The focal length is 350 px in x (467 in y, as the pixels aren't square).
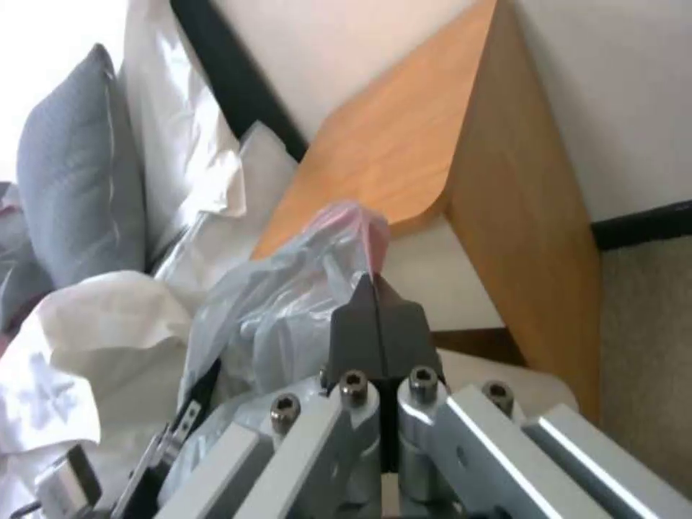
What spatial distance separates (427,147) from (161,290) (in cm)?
40.3

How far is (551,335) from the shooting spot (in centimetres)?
46.2

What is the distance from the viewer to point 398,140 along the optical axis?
1.476 feet

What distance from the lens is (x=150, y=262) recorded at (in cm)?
72.7

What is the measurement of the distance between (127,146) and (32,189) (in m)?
0.175

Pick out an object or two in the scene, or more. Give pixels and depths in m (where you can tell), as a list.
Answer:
- table [403, 145]: 0.431 m
- bag [288, 304]

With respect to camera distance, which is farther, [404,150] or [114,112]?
[114,112]

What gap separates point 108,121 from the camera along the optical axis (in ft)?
2.050

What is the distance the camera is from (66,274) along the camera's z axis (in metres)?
0.619

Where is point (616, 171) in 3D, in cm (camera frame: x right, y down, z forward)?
(46.4, -11.3, 59.7)

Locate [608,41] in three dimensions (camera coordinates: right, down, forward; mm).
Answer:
(369, -230, 490)

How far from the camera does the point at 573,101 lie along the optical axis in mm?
556

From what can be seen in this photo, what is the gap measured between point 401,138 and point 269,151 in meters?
0.421

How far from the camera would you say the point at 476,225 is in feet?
1.167

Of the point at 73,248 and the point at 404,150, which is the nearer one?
the point at 404,150

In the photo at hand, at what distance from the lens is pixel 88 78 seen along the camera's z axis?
2.014 ft

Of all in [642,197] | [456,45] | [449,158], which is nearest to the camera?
[449,158]

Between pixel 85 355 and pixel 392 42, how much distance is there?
0.573 metres
